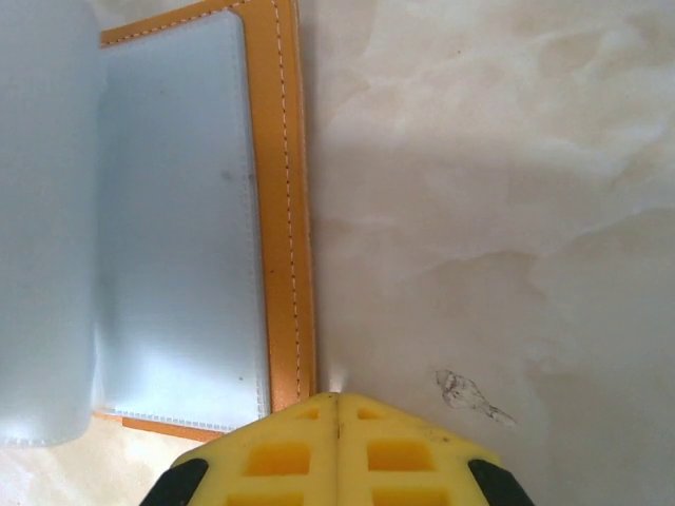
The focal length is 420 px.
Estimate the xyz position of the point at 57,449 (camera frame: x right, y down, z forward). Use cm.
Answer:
(-9.1, 6.2, 13.3)

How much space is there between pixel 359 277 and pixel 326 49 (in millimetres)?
51

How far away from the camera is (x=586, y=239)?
0.07 meters

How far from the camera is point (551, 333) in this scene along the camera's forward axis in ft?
0.25

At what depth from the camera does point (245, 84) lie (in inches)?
3.45

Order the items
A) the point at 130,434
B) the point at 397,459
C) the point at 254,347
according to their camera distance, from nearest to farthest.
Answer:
the point at 397,459, the point at 254,347, the point at 130,434

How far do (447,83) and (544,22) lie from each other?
0.76 inches

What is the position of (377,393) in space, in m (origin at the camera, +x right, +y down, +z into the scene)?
(0.009, 0.030, 0.091)

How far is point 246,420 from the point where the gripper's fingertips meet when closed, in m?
0.02

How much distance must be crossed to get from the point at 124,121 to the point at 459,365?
0.308 ft

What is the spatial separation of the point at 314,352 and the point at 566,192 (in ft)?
0.20

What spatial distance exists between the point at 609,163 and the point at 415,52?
0.139 ft

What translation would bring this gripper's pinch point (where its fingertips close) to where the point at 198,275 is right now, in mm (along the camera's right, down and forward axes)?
(-32, -31, 2)

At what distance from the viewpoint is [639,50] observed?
0.229 feet

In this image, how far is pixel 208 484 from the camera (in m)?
0.06

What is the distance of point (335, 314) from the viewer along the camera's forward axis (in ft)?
0.31

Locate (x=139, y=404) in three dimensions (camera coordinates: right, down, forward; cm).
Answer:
(-5.1, 3.8, 10.5)

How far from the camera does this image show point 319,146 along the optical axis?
0.09 m

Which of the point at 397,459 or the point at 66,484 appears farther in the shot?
the point at 66,484

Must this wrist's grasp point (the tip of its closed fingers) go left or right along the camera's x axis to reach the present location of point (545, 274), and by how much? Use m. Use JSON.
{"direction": "right", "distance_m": 0.038}

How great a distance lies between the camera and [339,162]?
0.300 ft

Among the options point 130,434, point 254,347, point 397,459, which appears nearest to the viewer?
point 397,459

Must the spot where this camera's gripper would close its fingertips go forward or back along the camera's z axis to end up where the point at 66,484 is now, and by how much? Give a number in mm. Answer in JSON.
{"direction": "forward", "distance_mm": 39}

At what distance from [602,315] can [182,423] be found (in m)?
0.10

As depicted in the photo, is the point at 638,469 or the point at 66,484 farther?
the point at 66,484

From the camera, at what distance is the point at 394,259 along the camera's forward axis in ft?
0.29

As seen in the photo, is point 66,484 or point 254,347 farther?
point 66,484
